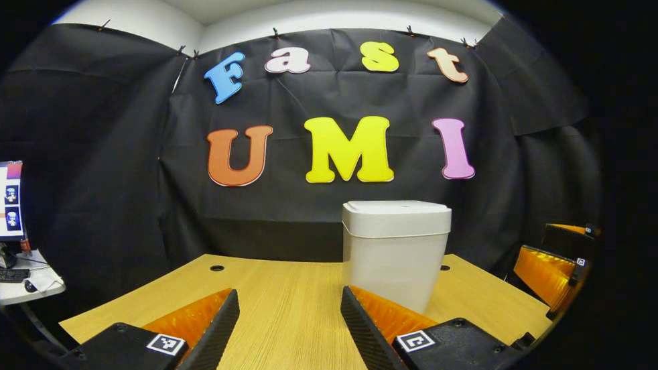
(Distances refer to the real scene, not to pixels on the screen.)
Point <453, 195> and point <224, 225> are 0.96 metres apart.
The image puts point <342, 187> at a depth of 0.79 metres.
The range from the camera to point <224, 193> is 0.79 metres.
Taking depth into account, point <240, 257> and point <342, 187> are 0.51 metres apart.
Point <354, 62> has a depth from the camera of 0.86 metres.
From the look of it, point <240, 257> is 0.76 metres from the camera.
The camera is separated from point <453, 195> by 0.80 metres.
